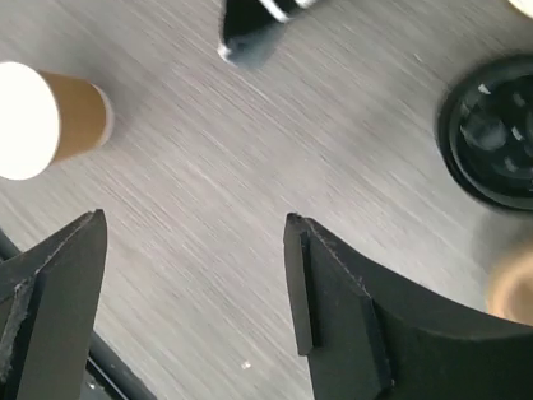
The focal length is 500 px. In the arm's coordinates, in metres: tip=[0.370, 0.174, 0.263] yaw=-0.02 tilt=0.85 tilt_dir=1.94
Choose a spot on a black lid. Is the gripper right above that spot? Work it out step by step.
Black lid: pixel (524, 121)
Where the gripper would land: (329, 159)
Error right in the picture ~ 0.116 m
Error up in the picture ~ 0.030 m
Picture right, in the arm's axes = (cos(yaw), sin(yaw)) = (cos(-0.02), sin(-0.02)) = (1.000, -0.020)
Picture up, in the arm's axes = (-sin(yaw), cos(yaw)) = (0.020, 1.000)
Move = error right * picture right + error up * picture up = 0.116 * (1.000, -0.020) + 0.030 * (0.020, 1.000) = (0.117, 0.028) m
New position = tip + move = (0.370, 0.174) + (0.117, 0.028) = (0.487, 0.202) m
Length of the move = sqrt(0.117**2 + 0.028**2) = 0.120 m
Lined up (within 0.02 m)? 0.120 >= 0.02, so no
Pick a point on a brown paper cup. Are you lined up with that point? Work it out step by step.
Brown paper cup: pixel (31, 117)
Where the gripper would land: (329, 159)
Error right in the picture ~ -0.201 m
Error up in the picture ~ 0.029 m
Picture right, in the arm's axes = (cos(yaw), sin(yaw)) = (cos(-0.02), sin(-0.02)) = (1.000, -0.020)
Picture up, in the arm's axes = (-sin(yaw), cos(yaw)) = (0.020, 1.000)
Move = error right * picture right + error up * picture up = -0.201 * (1.000, -0.020) + 0.029 * (0.020, 1.000) = (-0.200, 0.033) m
New position = tip + move = (0.370, 0.174) + (-0.200, 0.033) = (0.170, 0.207) m
Length of the move = sqrt((-0.200)**2 + 0.033**2) = 0.203 m
Lined up (within 0.02 m)? 0.203 >= 0.02, so no
